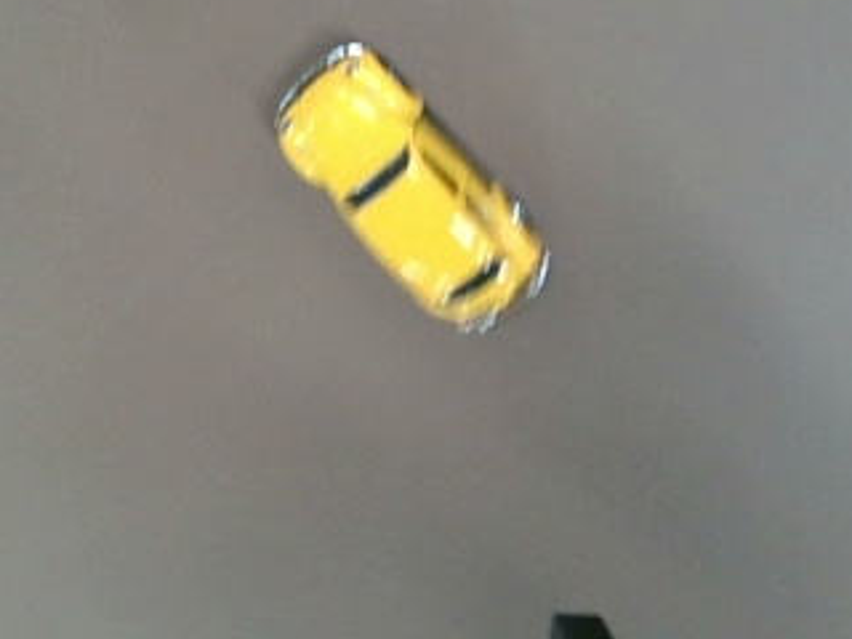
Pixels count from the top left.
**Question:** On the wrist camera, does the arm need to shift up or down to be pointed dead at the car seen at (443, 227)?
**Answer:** Up

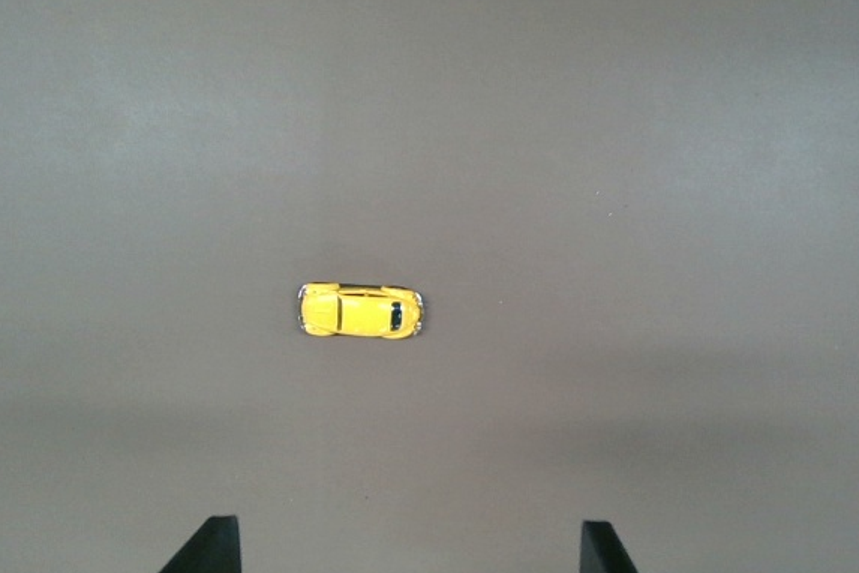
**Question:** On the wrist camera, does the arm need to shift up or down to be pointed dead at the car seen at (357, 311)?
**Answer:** Up

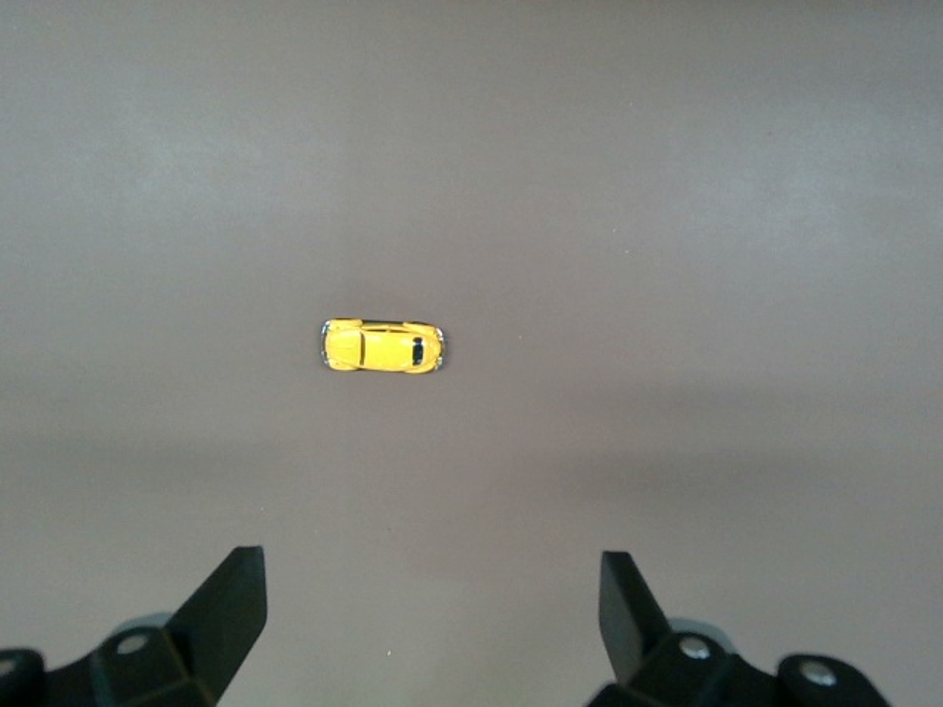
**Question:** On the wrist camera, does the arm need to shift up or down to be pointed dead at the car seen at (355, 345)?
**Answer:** Up

